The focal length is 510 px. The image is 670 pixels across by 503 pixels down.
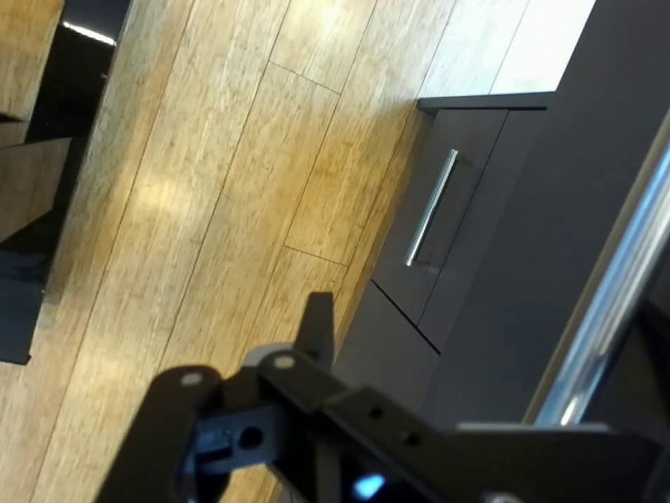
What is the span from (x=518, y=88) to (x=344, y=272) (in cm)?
50.7

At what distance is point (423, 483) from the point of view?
0.072 meters

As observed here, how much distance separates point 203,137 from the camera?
2.930 ft

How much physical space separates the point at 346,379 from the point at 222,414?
77.7cm

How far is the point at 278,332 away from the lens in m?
1.009

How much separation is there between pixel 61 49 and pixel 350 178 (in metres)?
0.487

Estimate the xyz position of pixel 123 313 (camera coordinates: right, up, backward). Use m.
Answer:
(-0.371, -0.109, -0.933)

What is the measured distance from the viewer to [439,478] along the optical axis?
0.072 m

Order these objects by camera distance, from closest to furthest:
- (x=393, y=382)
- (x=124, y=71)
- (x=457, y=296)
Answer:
(x=457, y=296)
(x=393, y=382)
(x=124, y=71)

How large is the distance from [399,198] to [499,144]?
0.364 meters

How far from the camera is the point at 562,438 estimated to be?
91 mm

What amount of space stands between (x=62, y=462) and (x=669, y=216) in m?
1.093

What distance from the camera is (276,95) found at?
0.904 m

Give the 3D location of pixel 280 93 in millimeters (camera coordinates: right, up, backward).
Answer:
(-94, 276, -904)

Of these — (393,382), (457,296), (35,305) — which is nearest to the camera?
(457,296)

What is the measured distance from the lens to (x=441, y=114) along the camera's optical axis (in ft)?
2.785

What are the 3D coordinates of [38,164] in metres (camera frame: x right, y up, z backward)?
(-0.319, 0.094, -0.580)

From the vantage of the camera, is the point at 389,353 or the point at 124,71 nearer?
the point at 389,353

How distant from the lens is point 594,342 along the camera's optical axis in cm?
13.8

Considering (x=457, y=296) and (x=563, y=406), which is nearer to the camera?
(x=563, y=406)

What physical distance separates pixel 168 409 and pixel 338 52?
896mm

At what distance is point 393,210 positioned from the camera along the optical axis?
100.5 cm

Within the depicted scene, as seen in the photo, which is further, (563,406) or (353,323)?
(353,323)
